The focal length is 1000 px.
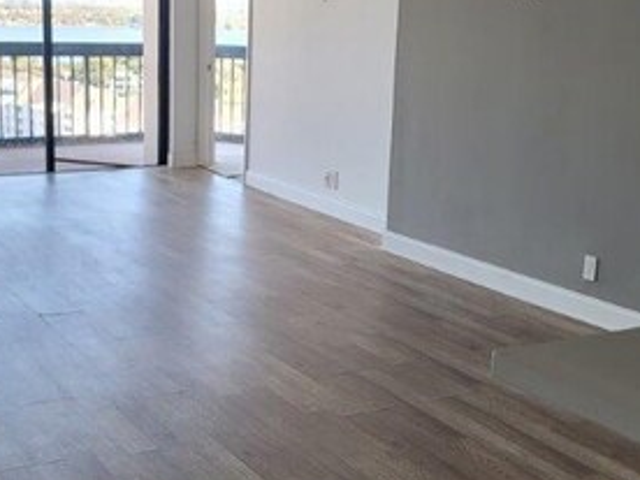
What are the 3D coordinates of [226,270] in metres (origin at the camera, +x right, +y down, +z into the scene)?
(-0.52, 0.17, 5.48)

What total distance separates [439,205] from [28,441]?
10.1 feet

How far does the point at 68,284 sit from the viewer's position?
5.07 m

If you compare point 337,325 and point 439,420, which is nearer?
point 439,420

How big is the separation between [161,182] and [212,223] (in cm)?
153

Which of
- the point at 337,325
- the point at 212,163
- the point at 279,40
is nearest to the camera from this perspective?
the point at 337,325

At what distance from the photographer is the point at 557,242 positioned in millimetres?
4944

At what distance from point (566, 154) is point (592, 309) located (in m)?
0.74

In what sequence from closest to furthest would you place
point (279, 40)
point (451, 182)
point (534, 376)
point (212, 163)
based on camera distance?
point (534, 376) → point (451, 182) → point (279, 40) → point (212, 163)

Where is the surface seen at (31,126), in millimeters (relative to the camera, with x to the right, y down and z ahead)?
(-2670, -1050, 9098)

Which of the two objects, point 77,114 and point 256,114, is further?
point 77,114

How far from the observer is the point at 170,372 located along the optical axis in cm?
392

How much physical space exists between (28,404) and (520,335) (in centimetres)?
222

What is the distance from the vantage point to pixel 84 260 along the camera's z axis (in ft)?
18.1

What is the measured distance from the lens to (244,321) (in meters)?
4.61

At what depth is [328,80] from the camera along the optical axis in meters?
6.80

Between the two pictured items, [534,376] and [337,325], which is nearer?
[534,376]

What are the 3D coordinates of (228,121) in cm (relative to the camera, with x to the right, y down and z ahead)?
(-92, -119, 1001)

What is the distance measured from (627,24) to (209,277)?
2.41m

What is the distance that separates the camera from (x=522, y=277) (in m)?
5.17

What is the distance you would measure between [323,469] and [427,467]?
1.11 ft

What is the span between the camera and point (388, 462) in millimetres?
3243

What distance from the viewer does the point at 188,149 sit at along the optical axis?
28.5 feet
